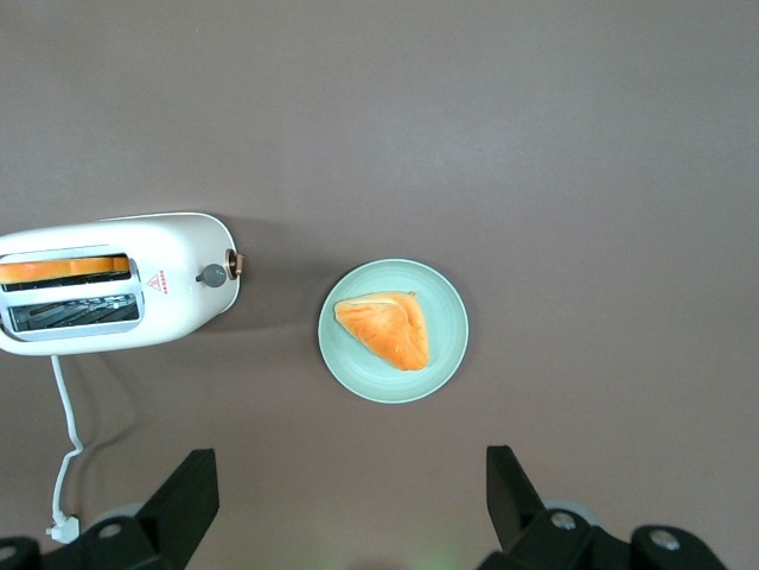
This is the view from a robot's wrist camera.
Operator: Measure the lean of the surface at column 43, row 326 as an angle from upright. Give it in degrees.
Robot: 58
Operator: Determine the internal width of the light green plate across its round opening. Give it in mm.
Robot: 183
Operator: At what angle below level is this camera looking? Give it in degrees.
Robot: 80
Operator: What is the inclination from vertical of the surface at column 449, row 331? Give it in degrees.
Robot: 80
